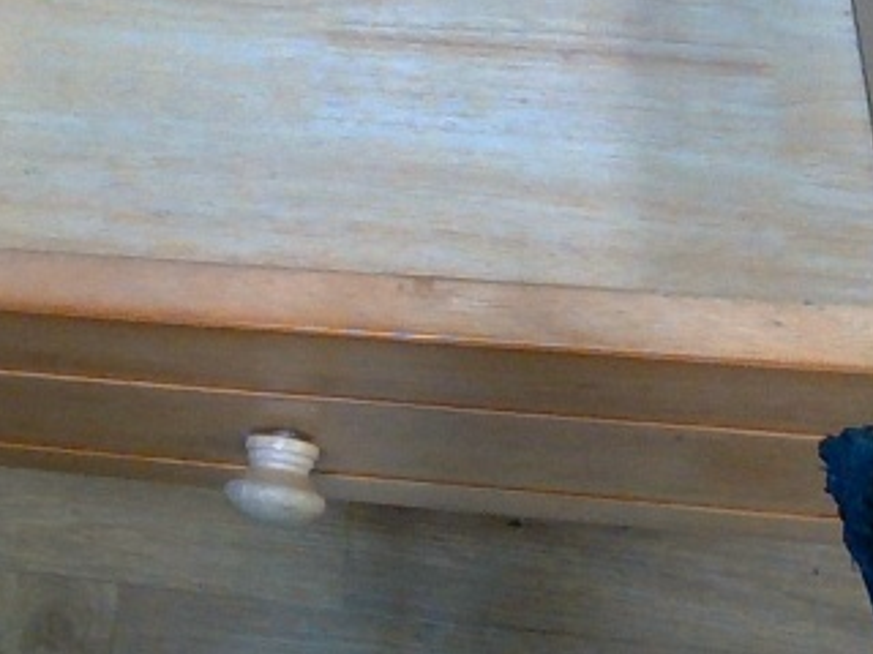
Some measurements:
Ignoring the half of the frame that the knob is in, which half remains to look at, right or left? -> right
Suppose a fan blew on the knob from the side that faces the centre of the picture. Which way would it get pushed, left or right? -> left
